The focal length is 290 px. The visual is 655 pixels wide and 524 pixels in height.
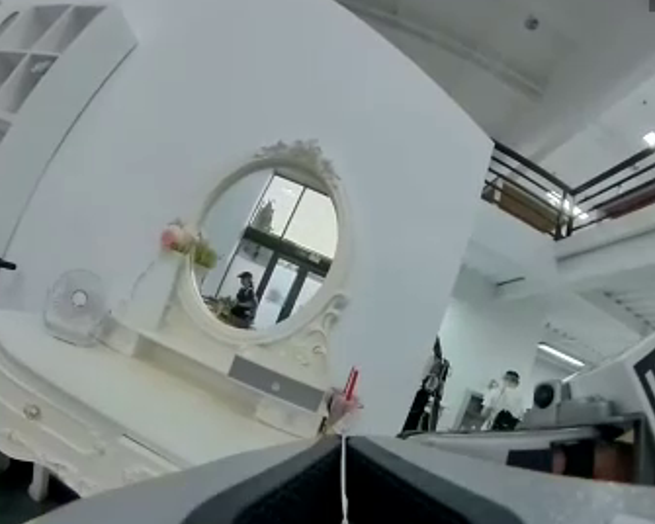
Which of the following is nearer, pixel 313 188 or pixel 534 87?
pixel 313 188

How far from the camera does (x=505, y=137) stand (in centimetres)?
414.8

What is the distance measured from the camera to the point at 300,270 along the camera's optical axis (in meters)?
1.000

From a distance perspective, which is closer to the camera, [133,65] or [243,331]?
[243,331]

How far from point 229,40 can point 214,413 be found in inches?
56.98

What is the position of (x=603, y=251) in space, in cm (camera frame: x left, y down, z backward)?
(-244.9, -15.4, -204.2)

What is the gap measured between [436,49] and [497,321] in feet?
14.142

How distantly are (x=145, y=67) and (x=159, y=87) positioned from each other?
7.29 inches

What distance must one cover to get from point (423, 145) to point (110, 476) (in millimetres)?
1325

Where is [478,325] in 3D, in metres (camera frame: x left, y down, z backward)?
(-2.003, 0.823, -3.579)

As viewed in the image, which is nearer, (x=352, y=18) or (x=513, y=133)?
(x=352, y=18)

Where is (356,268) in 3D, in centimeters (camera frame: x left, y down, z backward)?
(-9.4, 2.1, -94.1)

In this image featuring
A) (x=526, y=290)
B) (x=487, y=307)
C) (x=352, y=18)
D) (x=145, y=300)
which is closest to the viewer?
(x=145, y=300)

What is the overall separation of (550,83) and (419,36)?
2214 millimetres

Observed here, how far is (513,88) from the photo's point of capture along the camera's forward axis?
400.6 cm

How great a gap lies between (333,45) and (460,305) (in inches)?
132.36

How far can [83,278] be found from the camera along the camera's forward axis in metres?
0.634

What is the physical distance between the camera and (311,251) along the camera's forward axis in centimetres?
100.6

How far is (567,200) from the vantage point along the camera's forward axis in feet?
9.727

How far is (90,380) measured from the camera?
497mm

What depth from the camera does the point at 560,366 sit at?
13.021 feet

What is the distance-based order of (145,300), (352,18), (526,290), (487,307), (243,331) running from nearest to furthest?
(145,300) < (243,331) < (352,18) < (526,290) < (487,307)

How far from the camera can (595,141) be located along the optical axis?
10.047ft
